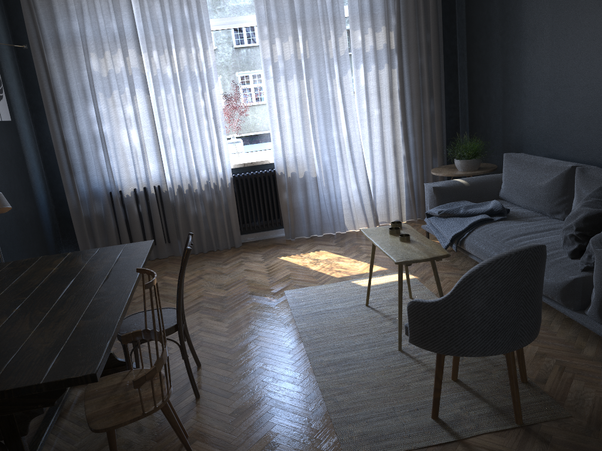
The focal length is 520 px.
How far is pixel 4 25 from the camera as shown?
4643 mm

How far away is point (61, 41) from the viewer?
15.4 ft

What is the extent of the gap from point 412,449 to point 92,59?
4.32 meters

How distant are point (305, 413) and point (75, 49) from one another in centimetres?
394

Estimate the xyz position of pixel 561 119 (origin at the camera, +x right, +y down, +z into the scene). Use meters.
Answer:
(1.98, -0.87, 3.97)

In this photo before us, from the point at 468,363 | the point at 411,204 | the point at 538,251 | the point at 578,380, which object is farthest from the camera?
the point at 411,204

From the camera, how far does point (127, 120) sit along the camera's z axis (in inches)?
193

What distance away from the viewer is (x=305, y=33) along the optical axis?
195 inches

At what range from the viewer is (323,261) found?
15.2 feet

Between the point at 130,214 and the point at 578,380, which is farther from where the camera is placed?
the point at 130,214

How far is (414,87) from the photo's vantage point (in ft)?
17.2

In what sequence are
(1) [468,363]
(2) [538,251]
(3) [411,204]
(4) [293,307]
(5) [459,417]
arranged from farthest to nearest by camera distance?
(3) [411,204], (4) [293,307], (1) [468,363], (5) [459,417], (2) [538,251]

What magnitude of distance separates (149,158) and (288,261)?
5.60 feet

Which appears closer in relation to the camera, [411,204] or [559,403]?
[559,403]

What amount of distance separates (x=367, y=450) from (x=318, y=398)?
1.51 feet

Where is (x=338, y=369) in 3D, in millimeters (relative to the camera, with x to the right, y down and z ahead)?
(203, 739, 2832)

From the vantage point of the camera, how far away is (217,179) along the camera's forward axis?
5.13 m

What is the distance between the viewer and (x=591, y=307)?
255 centimetres

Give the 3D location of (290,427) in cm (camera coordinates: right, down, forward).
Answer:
(-5, 89, 240)

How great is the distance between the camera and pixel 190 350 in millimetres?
3254

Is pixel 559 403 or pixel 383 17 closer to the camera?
pixel 559 403

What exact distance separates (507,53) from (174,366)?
377cm

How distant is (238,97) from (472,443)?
12.5 ft
